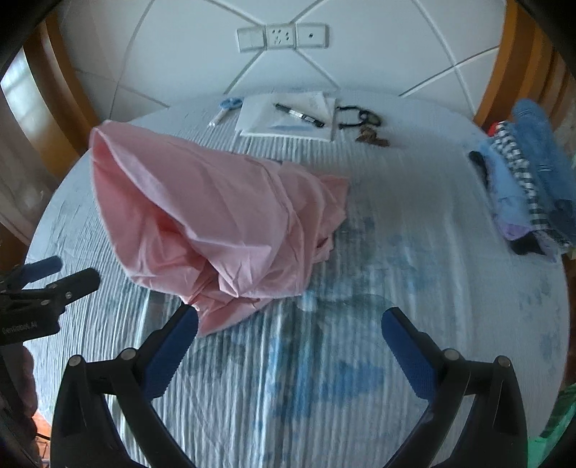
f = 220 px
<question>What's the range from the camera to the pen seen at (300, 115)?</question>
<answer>roughly 365 mm</answer>
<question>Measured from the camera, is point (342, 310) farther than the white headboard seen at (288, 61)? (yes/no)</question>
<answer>no</answer>
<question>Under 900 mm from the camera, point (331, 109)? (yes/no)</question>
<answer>yes</answer>
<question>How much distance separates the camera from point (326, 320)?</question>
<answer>roughly 207 mm</answer>
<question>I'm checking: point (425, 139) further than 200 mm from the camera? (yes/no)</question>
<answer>yes</answer>
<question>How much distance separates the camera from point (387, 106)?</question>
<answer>roughly 401 mm</answer>
